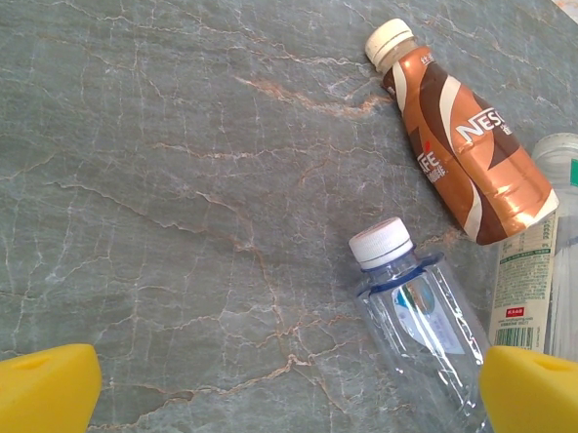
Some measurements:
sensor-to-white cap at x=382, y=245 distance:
0.202 m.
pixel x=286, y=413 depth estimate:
0.198 m.
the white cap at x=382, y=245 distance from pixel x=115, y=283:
0.133 m.
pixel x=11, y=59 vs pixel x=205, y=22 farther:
Pixel x=205, y=22.
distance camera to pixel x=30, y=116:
0.179 m.
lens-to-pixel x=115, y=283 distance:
0.178 m.
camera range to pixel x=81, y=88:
0.192 m.
